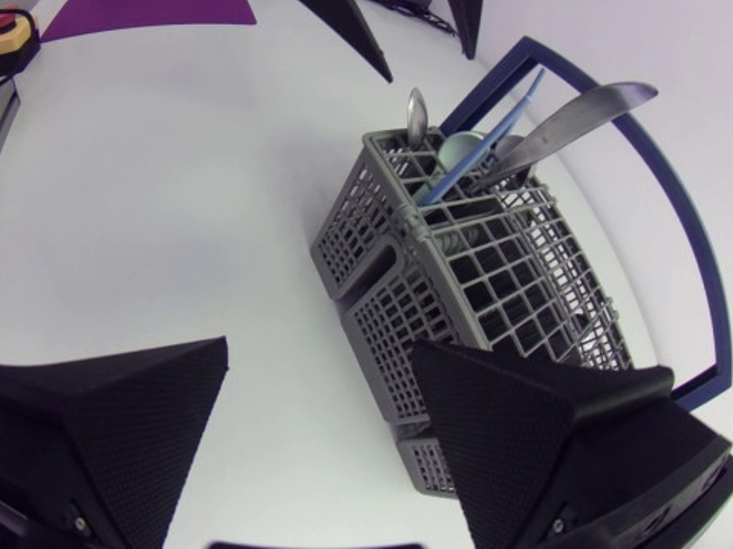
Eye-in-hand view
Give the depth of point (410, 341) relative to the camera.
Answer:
~19.6 cm
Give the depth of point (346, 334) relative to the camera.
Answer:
~25.1 cm
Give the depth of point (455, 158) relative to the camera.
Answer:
~18.6 cm
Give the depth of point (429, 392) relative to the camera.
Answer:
~9.7 cm
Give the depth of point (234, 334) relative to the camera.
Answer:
~21.8 cm
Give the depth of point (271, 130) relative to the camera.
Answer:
~31.6 cm
